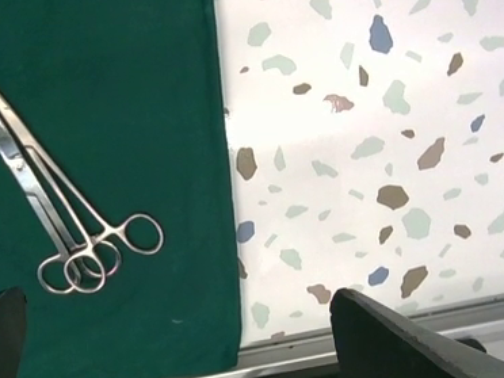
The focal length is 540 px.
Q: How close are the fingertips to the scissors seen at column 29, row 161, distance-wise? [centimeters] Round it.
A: 20
